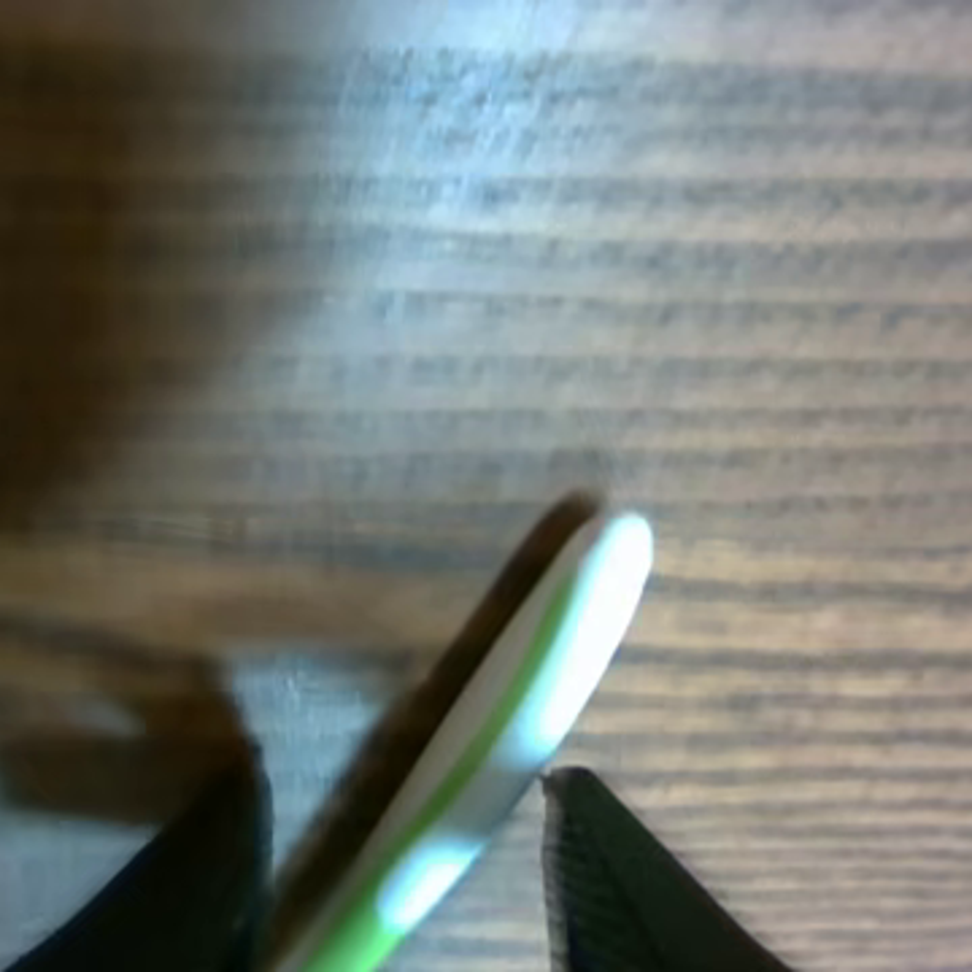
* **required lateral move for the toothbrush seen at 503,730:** right
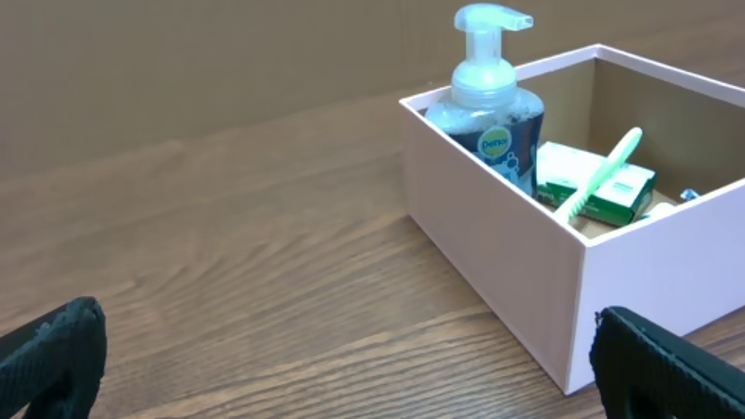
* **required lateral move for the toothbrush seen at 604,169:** right
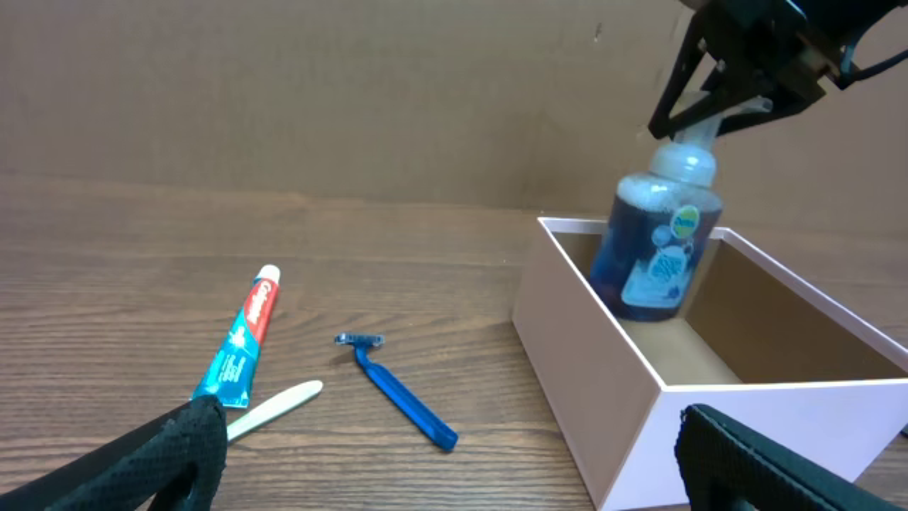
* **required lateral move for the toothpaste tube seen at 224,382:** left
